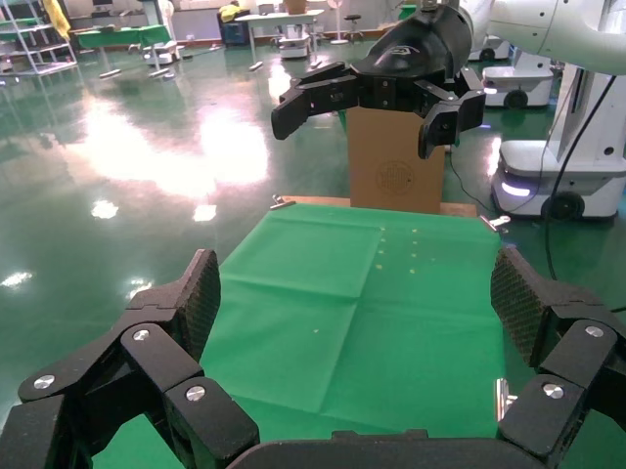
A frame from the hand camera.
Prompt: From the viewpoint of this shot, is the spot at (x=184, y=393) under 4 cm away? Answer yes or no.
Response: no

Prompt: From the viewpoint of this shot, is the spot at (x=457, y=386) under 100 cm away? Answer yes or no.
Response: yes

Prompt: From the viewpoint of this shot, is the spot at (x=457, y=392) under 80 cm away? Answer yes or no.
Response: yes

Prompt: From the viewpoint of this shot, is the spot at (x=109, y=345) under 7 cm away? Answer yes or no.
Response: no

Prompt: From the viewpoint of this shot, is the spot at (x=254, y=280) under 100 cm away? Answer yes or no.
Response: yes

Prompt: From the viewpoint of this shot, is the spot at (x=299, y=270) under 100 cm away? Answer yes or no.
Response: yes

